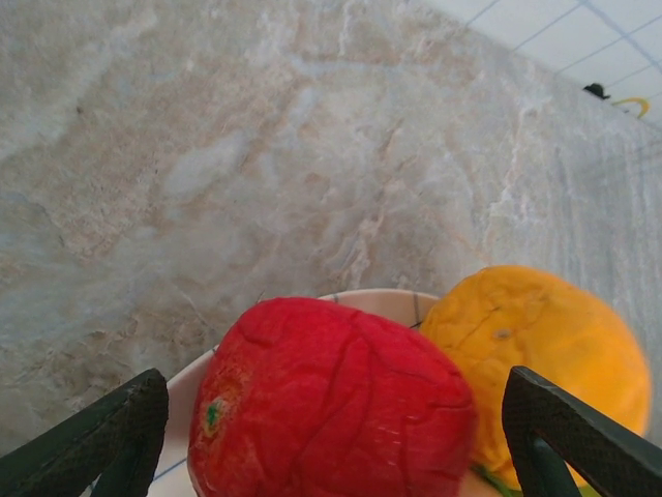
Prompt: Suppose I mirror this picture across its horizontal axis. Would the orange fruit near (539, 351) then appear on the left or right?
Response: right

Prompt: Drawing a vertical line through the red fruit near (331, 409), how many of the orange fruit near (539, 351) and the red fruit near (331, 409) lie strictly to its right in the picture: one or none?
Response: one

